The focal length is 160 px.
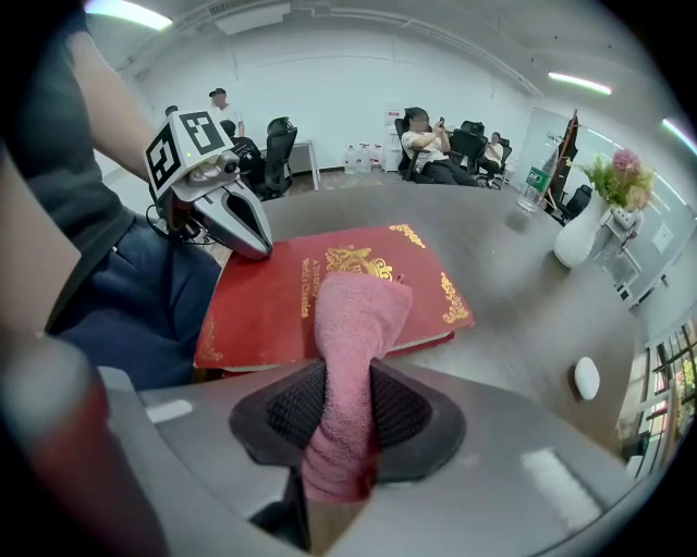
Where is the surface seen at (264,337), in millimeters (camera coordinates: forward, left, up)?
(133, 74, -52)

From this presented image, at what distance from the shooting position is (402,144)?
1406 millimetres

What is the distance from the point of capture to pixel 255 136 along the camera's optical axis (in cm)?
193.8

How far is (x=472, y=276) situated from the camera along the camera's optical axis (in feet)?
0.749

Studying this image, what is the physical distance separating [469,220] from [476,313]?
28.0 centimetres

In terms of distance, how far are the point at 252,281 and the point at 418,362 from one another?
0.210 m

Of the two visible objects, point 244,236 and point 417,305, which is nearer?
point 417,305

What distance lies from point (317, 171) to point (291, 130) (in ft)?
2.719

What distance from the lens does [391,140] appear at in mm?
2379

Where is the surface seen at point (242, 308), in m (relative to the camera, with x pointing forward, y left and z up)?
(0.154, 0.110, -0.031)

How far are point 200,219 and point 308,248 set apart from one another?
0.445 feet

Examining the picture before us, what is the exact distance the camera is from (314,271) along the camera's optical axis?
187 millimetres

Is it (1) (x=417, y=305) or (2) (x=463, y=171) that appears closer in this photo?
(1) (x=417, y=305)

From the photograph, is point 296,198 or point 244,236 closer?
point 244,236

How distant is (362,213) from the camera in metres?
0.353

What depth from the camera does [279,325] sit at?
0.141m

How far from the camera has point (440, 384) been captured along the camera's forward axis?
0.063 metres

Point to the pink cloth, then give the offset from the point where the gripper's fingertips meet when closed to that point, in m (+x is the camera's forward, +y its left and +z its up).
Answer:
[355,316], offset (0.000, -0.012, 0.029)
